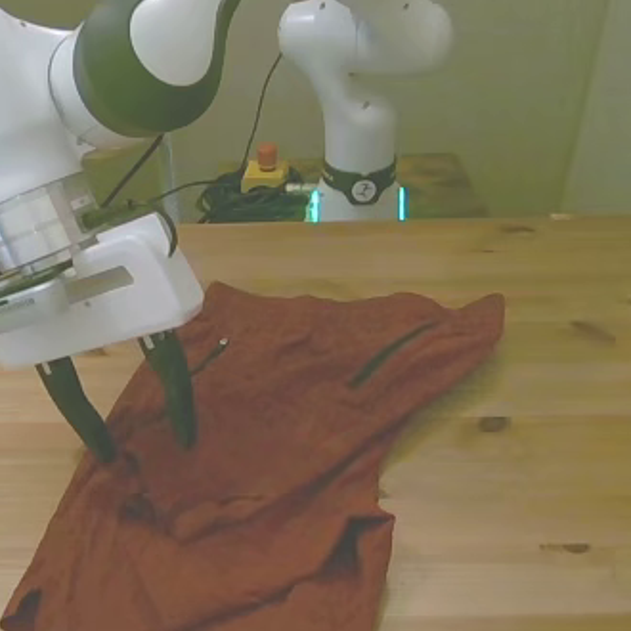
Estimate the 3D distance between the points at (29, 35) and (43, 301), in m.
0.197
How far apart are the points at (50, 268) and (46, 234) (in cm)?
2.9
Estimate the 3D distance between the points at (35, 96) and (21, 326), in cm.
18.0
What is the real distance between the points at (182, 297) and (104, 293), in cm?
6.0
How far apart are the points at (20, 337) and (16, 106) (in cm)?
18.6
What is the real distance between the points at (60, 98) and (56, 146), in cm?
3.7
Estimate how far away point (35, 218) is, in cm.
52.8
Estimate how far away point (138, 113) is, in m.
0.501
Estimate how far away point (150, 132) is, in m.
0.515
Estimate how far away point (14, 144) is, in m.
0.522
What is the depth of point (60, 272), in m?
0.548
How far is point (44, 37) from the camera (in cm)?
56.3
